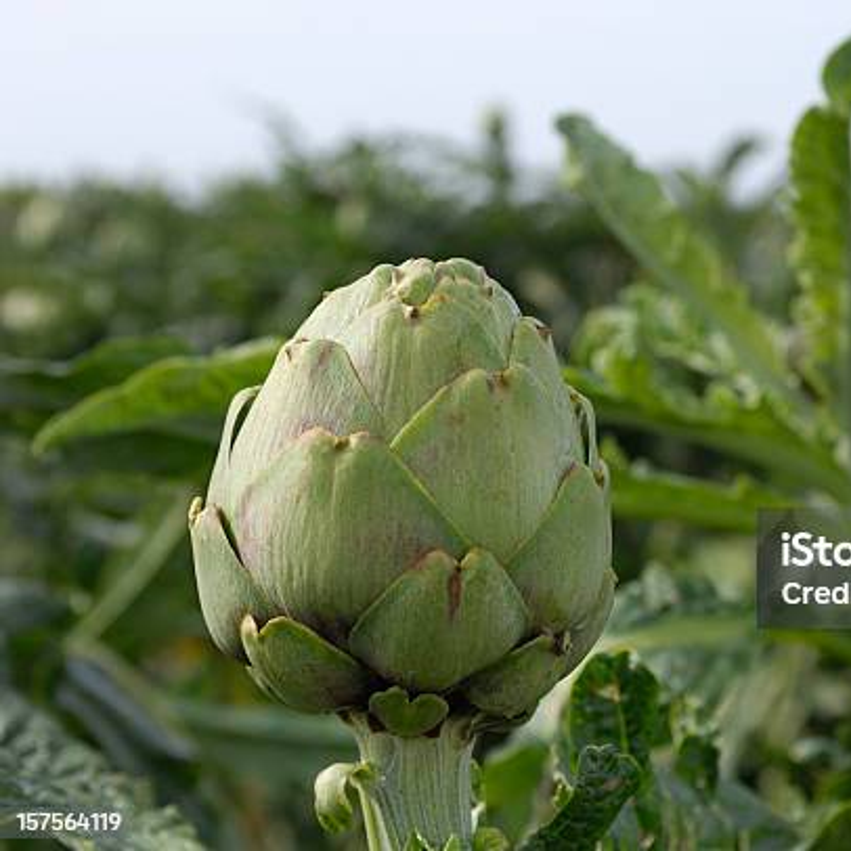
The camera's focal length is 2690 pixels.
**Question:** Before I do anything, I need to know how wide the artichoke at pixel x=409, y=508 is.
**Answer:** Around 0.105 meters

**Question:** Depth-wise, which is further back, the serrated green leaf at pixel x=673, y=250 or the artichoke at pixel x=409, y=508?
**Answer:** The serrated green leaf

